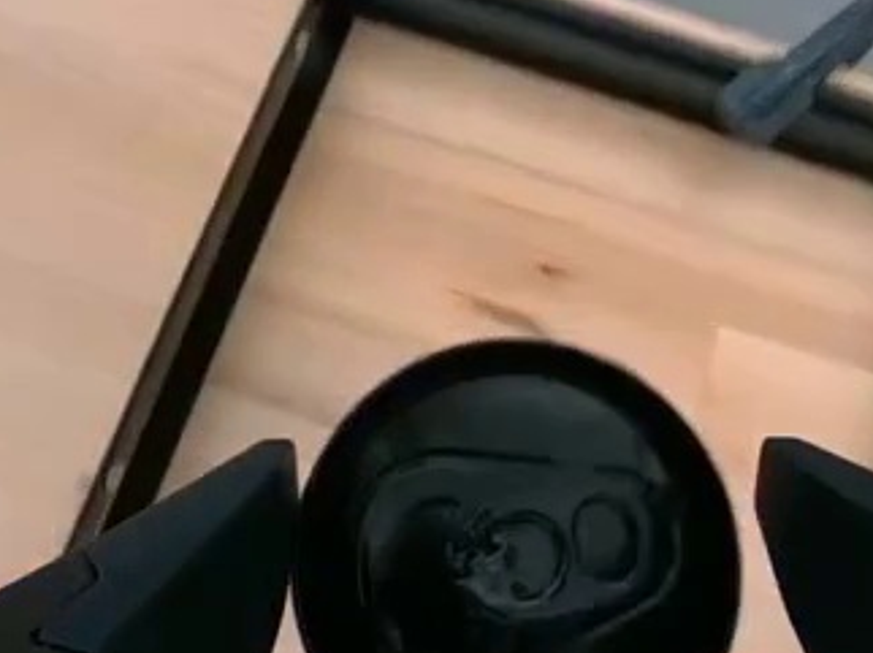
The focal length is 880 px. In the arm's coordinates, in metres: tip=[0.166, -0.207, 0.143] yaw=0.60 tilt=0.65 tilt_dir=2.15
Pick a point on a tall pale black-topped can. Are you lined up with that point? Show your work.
Tall pale black-topped can: at (505, 564)
Going straight down, the gripper lands at: (542, 467)
Error right in the image: about -0.004 m
Error up in the image: about -0.012 m
Image right, in the arm's axes = (cos(yaw), sin(yaw)) = (cos(0.60), sin(0.60)) = (0.825, 0.565)
Image up, in the arm's axes = (-sin(yaw), cos(yaw)) = (-0.565, 0.825)
Move = error right * image right + error up * image up = -0.004 * (0.825, 0.565) + (-0.012) * (-0.565, 0.825) = (0.003, -0.012) m
Goal = tip + move = (0.166, -0.207) + (0.003, -0.012) = (0.169, -0.219) m
Length of the move = sqrt(0.003^2 + (-0.012)^2) = 0.012 m
Lined up (within 0.02 m)? 0.012 < 0.02, so yes
